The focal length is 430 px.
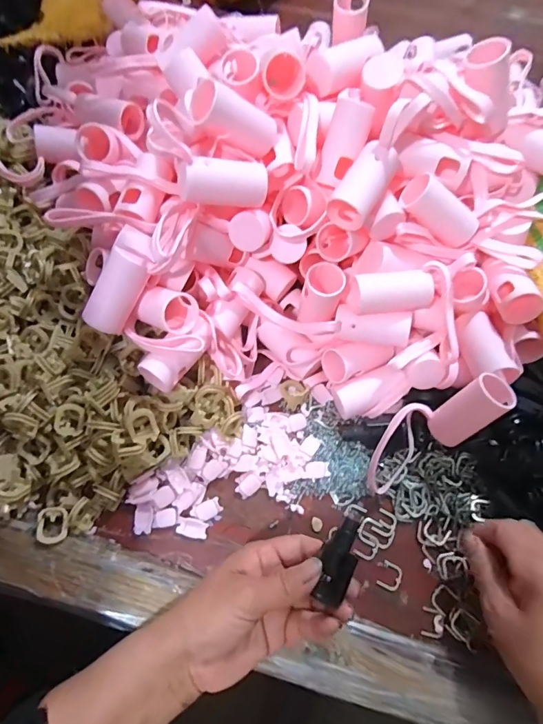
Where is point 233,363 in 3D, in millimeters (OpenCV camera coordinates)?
(-32, 1, 372)

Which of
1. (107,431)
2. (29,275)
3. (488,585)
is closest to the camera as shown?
(488,585)

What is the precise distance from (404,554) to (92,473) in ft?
0.851

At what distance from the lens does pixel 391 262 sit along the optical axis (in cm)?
34.6

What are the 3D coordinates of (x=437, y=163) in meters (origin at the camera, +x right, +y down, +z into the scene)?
(0.129, -0.154, 0.334)

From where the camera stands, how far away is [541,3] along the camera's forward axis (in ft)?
2.019

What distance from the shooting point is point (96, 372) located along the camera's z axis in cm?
35.0

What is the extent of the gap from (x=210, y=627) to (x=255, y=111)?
1.135 ft

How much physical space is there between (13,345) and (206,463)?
185mm

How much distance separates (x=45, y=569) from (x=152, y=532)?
7.9cm

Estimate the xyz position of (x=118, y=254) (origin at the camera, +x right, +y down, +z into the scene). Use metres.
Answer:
(-0.109, -0.076, 0.307)

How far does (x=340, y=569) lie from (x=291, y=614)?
0.150 ft

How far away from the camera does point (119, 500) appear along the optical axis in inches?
13.77

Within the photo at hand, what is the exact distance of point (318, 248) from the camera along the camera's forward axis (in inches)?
14.05

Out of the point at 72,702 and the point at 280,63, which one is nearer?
the point at 72,702

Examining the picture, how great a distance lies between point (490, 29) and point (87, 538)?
2.630ft

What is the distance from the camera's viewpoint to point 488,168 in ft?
1.160

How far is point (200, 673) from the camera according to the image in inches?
10.09

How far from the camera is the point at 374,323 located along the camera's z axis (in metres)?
0.354

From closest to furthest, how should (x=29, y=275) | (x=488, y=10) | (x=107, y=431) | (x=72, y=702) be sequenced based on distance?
1. (x=72, y=702)
2. (x=107, y=431)
3. (x=29, y=275)
4. (x=488, y=10)

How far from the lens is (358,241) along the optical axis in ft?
1.195

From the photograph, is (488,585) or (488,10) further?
(488,10)

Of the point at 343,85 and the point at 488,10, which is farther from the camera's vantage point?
the point at 488,10
